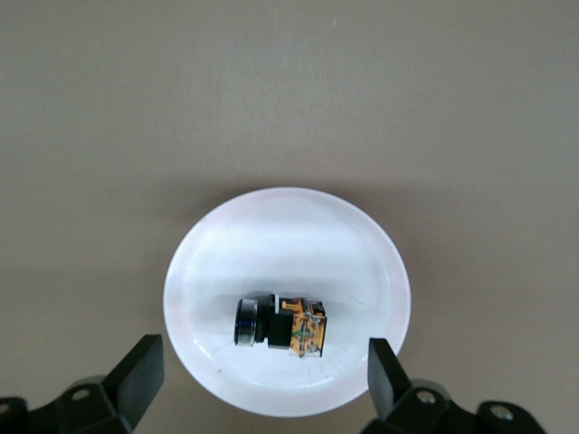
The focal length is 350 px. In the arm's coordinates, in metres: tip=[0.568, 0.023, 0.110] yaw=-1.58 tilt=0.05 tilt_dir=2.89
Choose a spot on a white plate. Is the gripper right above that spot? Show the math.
White plate: at (284, 241)
Going straight down, the gripper lands at: (278, 270)
Gap right in the picture ≈ 0.005 m
Gap up in the picture ≈ 0.024 m
Picture right, in the arm's axes = (cos(yaw), sin(yaw)) = (cos(-1.58), sin(-1.58)) = (-0.009, -1.000)
Picture up, in the arm's axes = (-sin(yaw), cos(yaw)) = (1.000, -0.009)
Move = gap right × picture right + gap up × picture up = 0.005 × (-0.009, -1.000) + 0.024 × (1.000, -0.009) = (0.024, -0.005) m
Target = tip + move = (0.568, 0.023) + (0.024, -0.005) = (0.592, 0.018) m
Length of the move = √(0.024² + (-0.005)²) = 0.025 m
Lined up (within 0.02 m)? 0.025 ≥ 0.02, so no
